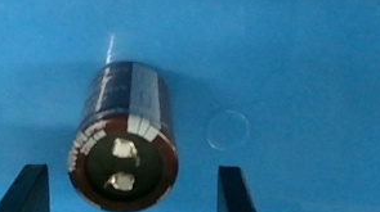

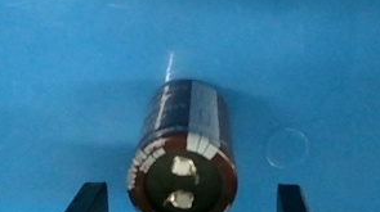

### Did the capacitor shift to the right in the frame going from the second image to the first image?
no

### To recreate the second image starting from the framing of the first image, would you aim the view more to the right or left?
left

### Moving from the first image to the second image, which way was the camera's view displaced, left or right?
left

